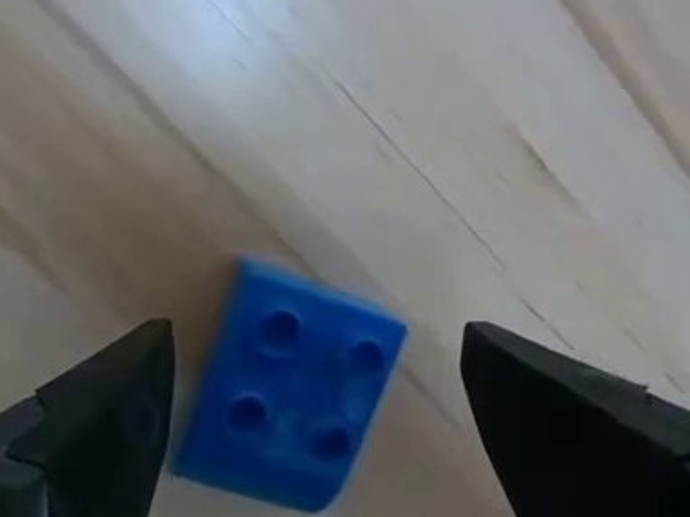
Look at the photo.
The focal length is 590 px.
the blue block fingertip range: 5 mm
